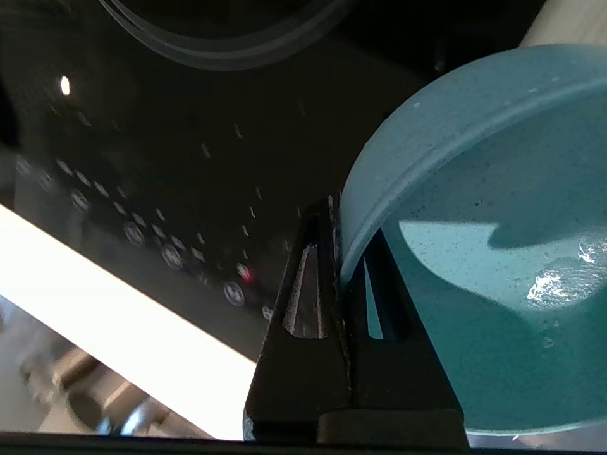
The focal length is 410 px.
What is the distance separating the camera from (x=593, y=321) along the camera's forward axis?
15.6cm

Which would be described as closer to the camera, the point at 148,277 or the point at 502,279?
the point at 502,279

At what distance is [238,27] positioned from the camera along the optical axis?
7.11 inches

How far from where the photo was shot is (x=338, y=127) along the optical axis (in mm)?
182

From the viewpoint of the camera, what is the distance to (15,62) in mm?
233

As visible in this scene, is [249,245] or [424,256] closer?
[424,256]

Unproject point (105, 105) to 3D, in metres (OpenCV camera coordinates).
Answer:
(-0.107, -0.066, 0.222)

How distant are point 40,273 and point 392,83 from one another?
0.288 metres

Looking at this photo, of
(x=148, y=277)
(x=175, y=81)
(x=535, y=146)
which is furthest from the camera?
(x=148, y=277)

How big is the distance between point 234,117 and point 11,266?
24.4 cm

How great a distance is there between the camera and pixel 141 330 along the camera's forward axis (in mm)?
284

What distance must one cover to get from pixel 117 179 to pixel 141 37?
82 mm

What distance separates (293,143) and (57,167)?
0.161 metres

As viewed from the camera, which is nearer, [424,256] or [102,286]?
[424,256]

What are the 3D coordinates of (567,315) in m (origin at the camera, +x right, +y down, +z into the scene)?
(0.103, 0.035, 0.163)

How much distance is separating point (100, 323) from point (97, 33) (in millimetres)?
199

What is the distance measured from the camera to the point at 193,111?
204 mm

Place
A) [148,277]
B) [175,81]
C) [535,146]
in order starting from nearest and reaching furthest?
[535,146] < [175,81] < [148,277]

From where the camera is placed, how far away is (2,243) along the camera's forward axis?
0.309m

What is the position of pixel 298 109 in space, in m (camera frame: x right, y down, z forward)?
(-0.002, -0.053, 0.185)

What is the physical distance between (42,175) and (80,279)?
7.8 centimetres

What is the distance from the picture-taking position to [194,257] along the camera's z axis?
0.790ft

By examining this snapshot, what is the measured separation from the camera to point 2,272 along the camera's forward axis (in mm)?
325
